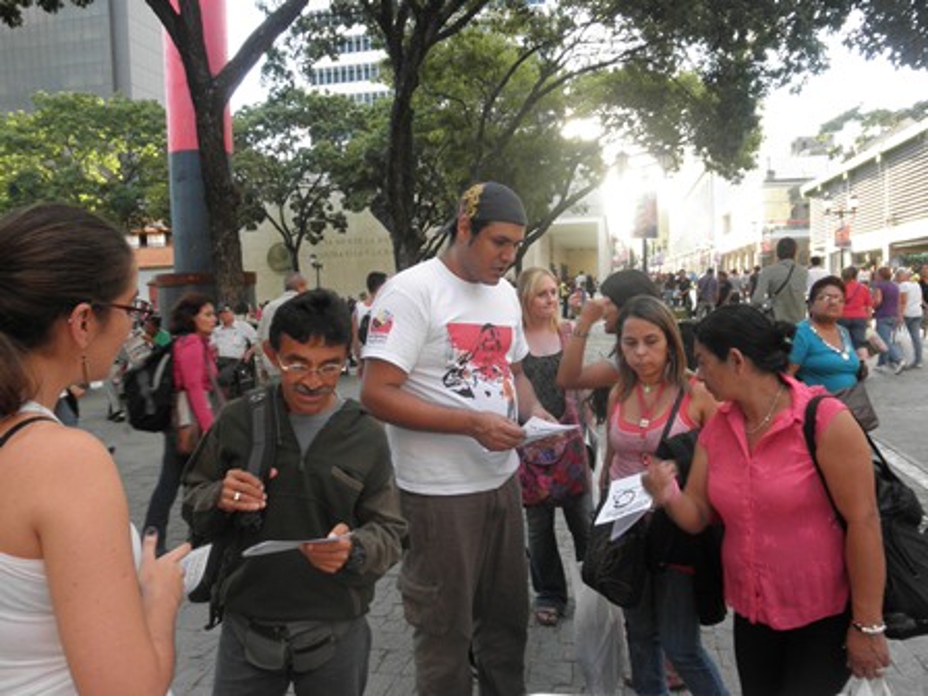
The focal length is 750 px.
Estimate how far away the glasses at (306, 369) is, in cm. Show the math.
Edges: (279, 369), (344, 370)
Real size ≈ 14.3 cm
Apparent size = √((344 − 279)² + (370 − 369)²) = 65 px
Distance from the camera = focal length × real size / apparent size = 750 × 14.3 / 65 = 165.0 cm
